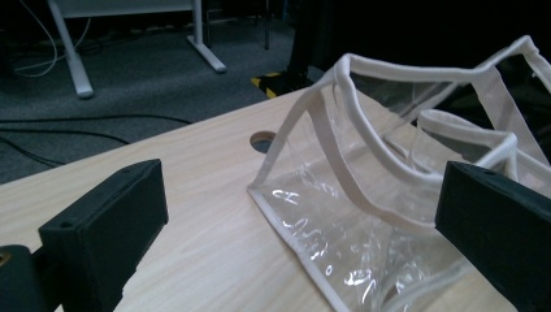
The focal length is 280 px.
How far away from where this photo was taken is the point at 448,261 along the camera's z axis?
1.007 ft

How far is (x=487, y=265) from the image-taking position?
74 mm

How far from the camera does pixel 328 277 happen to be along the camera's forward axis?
27.3 cm

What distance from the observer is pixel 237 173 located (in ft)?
1.17

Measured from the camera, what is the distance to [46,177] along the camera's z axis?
31.2 cm

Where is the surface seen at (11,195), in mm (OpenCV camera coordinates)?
(-275, 41, 291)

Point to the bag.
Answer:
(363,215)

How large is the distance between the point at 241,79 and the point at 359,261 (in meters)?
1.60

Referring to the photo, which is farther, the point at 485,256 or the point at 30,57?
the point at 30,57

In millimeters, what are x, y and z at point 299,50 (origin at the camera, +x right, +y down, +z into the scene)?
(132, -585, 1552)

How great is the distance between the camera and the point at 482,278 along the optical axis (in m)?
0.30

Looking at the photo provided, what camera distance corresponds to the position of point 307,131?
17.15 inches

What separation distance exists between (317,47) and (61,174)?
1411 mm

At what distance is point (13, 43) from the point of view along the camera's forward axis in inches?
60.99

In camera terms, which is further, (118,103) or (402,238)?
(118,103)

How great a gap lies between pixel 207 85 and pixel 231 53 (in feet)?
1.50

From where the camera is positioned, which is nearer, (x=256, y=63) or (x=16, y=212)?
(x=16, y=212)

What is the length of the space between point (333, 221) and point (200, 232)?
14.6 cm
